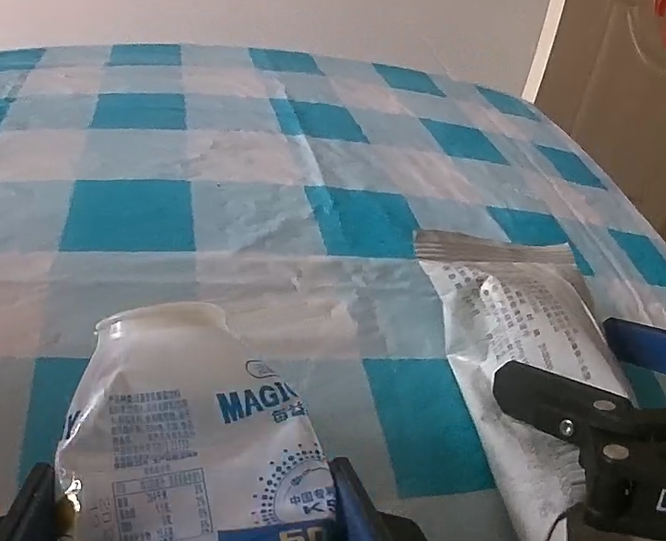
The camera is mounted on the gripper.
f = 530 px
Operator: Which of the wrapper @ (523,317) and the surface at (370,189) is at the front, depth-wise?
Robot: The wrapper @ (523,317)
Operator: Say the depth of the blue-checked tablecloth @ (156,191).
Robot: 23.4 centimeters
Operator: Compared with the surface at (511,174), is the surface at (411,32) farther from the camera?
Robot: Yes
Operator: What's the length of the vector from the surface at (411,32) to the wrapper @ (523,317)?
Robot: 139.6 centimeters
Operator: Can you tell how far the surface at (281,313) is from the camera?
Robot: 19.5 centimeters
Operator: Please report the distance between the lens and the surface at (542,527).
Robot: 13.7 centimeters
Operator: Am I right that the surface at (39,259) is closer to the camera than the surface at (104,81), or not?
Robot: Yes
